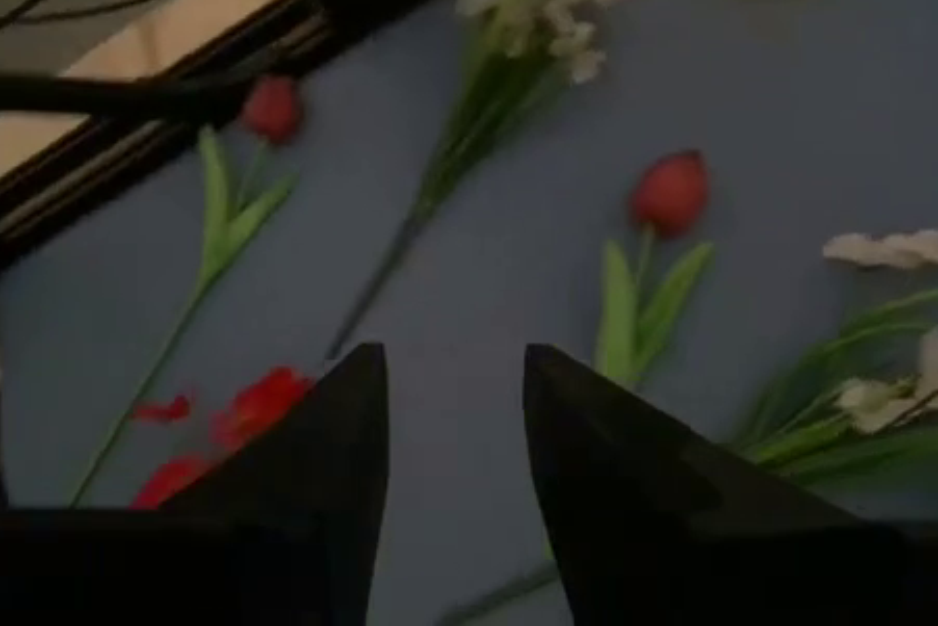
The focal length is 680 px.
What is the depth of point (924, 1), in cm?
36.7
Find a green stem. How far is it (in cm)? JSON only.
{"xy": [204, 285], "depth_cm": 44.7}
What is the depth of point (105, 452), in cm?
42.1
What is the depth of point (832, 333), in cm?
31.2
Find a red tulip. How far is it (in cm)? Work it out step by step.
Location: (670, 196)
Endpoints: (644, 172), (702, 210)
Apparent size = √((702 - 644)² + (210 - 172)²) = 69 px
True size ≈ 3.4 cm
Depth = focal length · true size / apparent size = 680 · 3.4 / 69 = 33.5 cm
